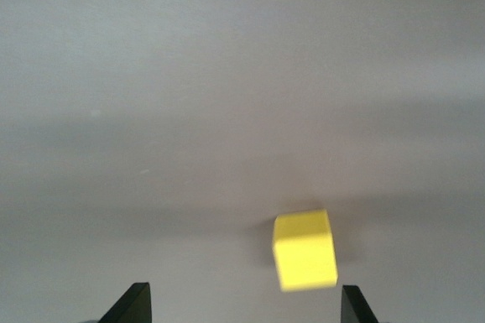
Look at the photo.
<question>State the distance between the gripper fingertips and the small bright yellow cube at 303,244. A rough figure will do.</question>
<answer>121 mm</answer>
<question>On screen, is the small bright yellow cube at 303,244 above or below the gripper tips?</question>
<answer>above</answer>
